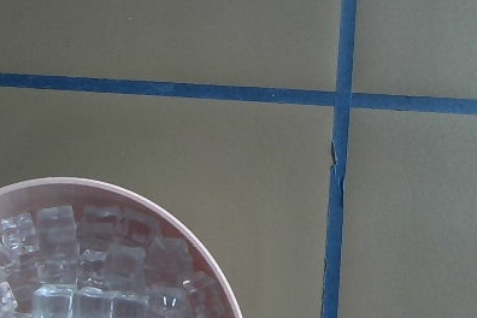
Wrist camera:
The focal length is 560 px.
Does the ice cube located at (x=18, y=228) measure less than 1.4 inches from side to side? Yes
